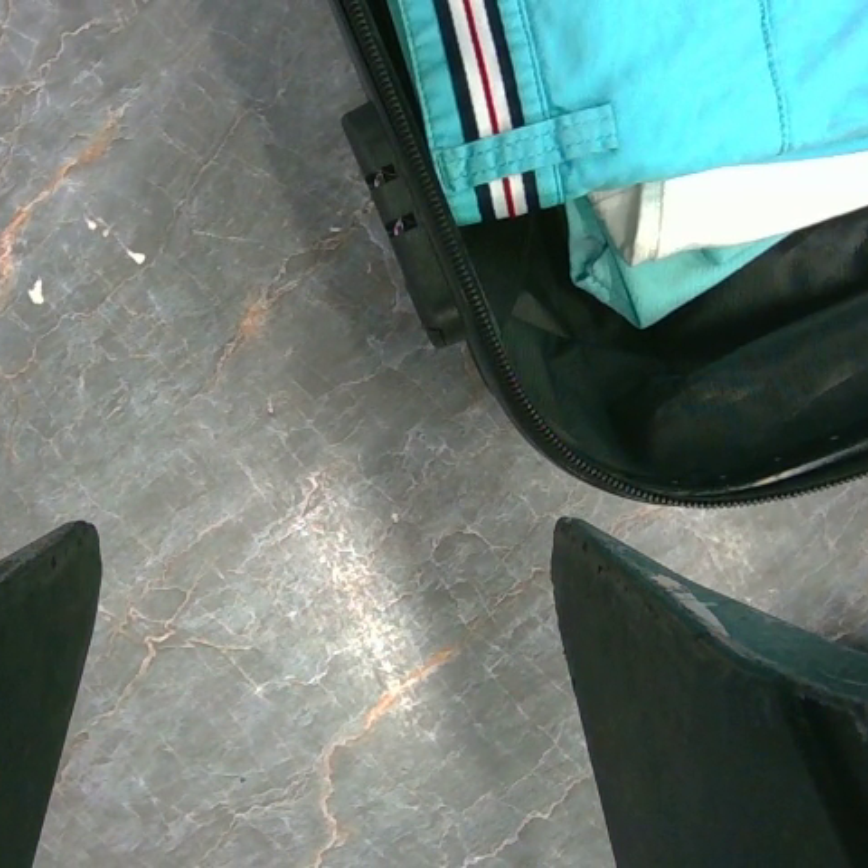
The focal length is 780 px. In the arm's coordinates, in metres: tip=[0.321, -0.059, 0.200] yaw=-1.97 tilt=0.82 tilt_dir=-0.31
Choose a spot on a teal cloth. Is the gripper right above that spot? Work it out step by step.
Teal cloth: at (648, 288)
Spot straight below the gripper: (369, 452)
Error right in the picture ~ 0.104 m
Error up in the picture ~ 0.064 m
Picture right, in the arm's axes = (cos(yaw), sin(yaw)) = (cos(-1.97), sin(-1.97)) = (-0.389, -0.921)
Picture up, in the arm's axes = (-sin(yaw), cos(yaw)) = (0.921, -0.389)
Move = error right * picture right + error up * picture up = 0.104 * (-0.389, -0.921) + 0.064 * (0.921, -0.389) = (0.018, -0.121) m
New position = tip + move = (0.321, -0.059) + (0.018, -0.121) = (0.339, -0.180) m
Length of the move = sqrt(0.018**2 + (-0.121)**2) = 0.122 m
Lined up (within 0.02 m)? 0.122 >= 0.02, so no
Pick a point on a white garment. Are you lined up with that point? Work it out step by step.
White garment: at (744, 203)
Spot straight below the gripper: (369, 452)
Error right in the picture ~ 0.127 m
Error up in the picture ~ 0.087 m
Picture right, in the arm's axes = (cos(yaw), sin(yaw)) = (cos(-1.97), sin(-1.97)) = (-0.389, -0.921)
Picture up, in the arm's axes = (-sin(yaw), cos(yaw)) = (0.921, -0.389)
Move = error right * picture right + error up * picture up = 0.127 * (-0.389, -0.921) + 0.087 * (0.921, -0.389) = (0.031, -0.151) m
New position = tip + move = (0.321, -0.059) + (0.031, -0.151) = (0.352, -0.210) m
Length of the move = sqrt(0.031**2 + (-0.151)**2) = 0.154 m
Lined up (within 0.02 m)? 0.154 >= 0.02, so no
